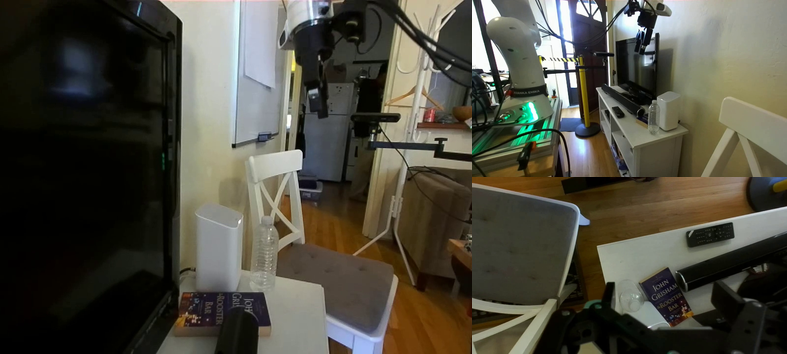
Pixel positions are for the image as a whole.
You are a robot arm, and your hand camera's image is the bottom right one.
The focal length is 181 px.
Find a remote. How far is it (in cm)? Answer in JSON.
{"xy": [710, 235], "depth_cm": 59.5}
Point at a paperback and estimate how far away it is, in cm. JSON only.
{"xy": [666, 297], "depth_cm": 59.5}
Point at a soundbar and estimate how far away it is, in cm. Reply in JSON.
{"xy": [730, 263], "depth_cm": 56.7}
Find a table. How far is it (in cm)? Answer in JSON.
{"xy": [641, 255], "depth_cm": 60.4}
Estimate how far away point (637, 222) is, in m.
1.223
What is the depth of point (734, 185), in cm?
125.7
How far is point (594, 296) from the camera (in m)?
1.268
